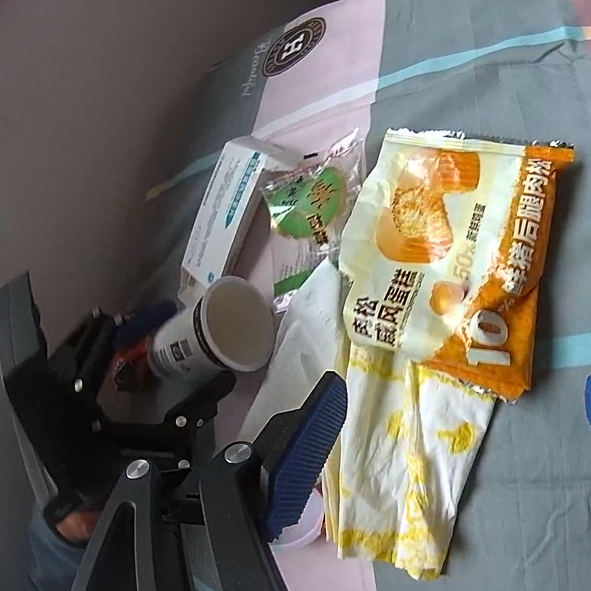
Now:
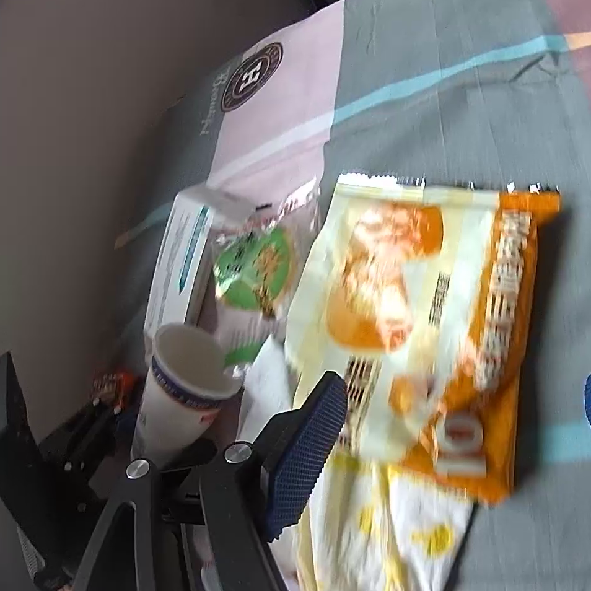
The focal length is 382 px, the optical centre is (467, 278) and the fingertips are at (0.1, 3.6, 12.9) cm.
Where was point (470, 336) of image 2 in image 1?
[501, 250]
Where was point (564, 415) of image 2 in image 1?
[574, 328]
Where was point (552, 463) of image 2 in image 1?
[564, 368]
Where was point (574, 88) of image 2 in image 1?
[588, 70]
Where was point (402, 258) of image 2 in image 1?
[445, 191]
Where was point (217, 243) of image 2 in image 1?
[265, 187]
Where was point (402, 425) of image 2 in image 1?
[440, 321]
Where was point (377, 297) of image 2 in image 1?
[422, 221]
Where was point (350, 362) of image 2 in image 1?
[396, 274]
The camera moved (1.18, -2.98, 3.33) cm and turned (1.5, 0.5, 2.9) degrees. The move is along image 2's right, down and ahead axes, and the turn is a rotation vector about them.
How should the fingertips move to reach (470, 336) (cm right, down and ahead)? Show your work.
Match in image 1: (501, 250)
Lens distortion: small
With the camera's turn undone = (501, 250) rotated by (-1.5, -0.5, -2.9) degrees = (496, 258)
Parallax in y = 258 - 336 = -78 px
Pixels from centre = 258 - 278 = -20 px
Depth = (focal length * move down - pixels from centre * move ahead) / parallax = (382 * (-2.98) - (-20) * 3.33) / (-78) = (-1138.36 - (-66.6)) / (-78) = -1071.76 / (-78) = 13.7 cm
Right of the camera = (x - centre x) * depth / focal length = (470 - 467) * 13.7 / 382 = 0.1 cm
Down from the camera = (y - centre y) * depth / focal length = (336 - 278) * 13.7 / 382 = 2.1 cm
Offset = (right, down, depth) - fingertips = (0.1, 2.1, 13.7) - (0.1, 3.6, 12.9) = (0.0, -1.5, 0.8) cm
Between the fingers? maybe
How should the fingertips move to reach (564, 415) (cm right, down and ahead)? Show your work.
Match in image 1: (574, 328)
Lens distortion: too large to triangulate
Estimated depth: about 14.2 cm
Right of the camera: about 3.9 cm
Down from the camera: about 5.5 cm
Offset = (right, down, depth) - fingertips = (3.9, 5.5, 14.2) - (0.1, 3.6, 12.9) = (3.8, 1.9, 1.3) cm
Between the fingers? no
